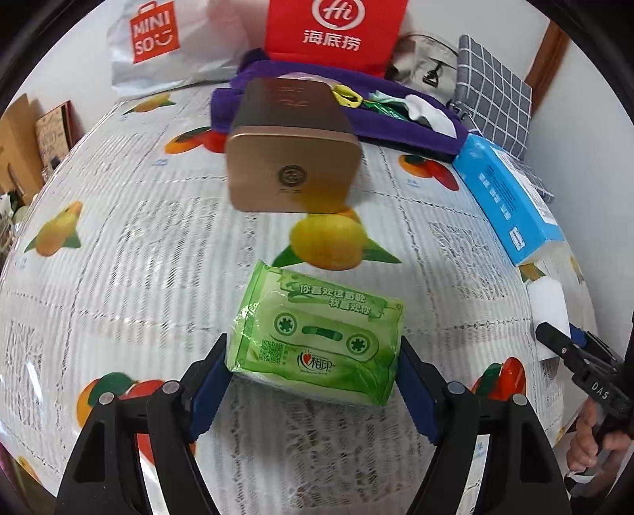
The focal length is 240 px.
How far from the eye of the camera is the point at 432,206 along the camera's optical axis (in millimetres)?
207

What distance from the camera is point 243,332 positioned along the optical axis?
9.7cm

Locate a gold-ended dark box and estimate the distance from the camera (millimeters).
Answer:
(293, 174), 140 millimeters

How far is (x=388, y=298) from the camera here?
0.351 feet

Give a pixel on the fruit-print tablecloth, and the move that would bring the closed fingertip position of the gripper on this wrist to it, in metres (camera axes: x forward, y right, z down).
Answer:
(118, 237), offset (0.003, -0.141, -0.062)

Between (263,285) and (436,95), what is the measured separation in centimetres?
50.1

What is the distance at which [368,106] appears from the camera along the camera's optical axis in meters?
0.286

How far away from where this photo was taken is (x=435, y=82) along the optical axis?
316 millimetres

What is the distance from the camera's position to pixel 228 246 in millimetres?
147

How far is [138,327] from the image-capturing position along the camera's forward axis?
110mm

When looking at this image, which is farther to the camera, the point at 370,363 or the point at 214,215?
the point at 214,215

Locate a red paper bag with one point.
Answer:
(333, 28)

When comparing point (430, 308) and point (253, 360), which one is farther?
point (430, 308)

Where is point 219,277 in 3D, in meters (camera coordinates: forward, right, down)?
(0.135, -0.054, 0.001)

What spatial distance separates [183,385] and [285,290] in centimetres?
5.8

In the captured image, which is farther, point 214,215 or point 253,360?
point 214,215

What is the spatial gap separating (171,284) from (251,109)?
4.73 inches

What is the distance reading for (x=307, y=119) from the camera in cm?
12.6

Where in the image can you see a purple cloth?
(396, 118)

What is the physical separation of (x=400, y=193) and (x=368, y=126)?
0.086 meters

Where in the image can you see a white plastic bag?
(158,43)

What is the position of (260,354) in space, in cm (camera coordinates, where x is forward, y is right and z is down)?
(9.4, -2.2, 3.2)
